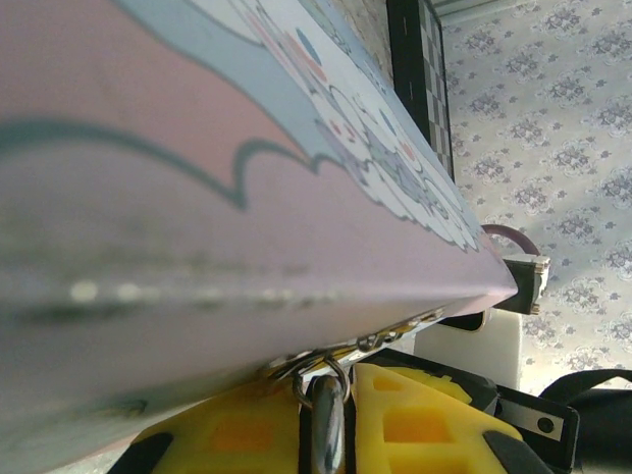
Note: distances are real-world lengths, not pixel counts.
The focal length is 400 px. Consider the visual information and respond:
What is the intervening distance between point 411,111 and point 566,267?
0.400 metres

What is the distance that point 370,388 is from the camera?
0.255ft

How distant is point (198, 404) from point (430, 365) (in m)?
0.136

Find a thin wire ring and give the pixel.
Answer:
(324, 364)

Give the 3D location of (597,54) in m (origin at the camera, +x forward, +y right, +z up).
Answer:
(0.640, 0.457, 0.296)

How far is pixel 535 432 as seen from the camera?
0.164 m

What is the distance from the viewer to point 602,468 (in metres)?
0.195

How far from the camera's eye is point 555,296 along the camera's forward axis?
2.224ft

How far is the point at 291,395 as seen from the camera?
7.5cm

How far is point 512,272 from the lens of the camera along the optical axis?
0.182 metres

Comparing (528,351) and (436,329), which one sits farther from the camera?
(528,351)

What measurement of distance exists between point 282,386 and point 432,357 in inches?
5.42

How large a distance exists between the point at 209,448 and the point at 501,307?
158mm

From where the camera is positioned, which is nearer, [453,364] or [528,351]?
[453,364]

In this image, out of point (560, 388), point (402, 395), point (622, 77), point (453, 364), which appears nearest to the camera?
point (402, 395)

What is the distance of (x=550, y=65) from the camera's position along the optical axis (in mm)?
671

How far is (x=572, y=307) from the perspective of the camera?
2.186 ft

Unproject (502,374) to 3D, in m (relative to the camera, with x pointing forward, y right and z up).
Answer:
(0.183, 0.086, -0.064)
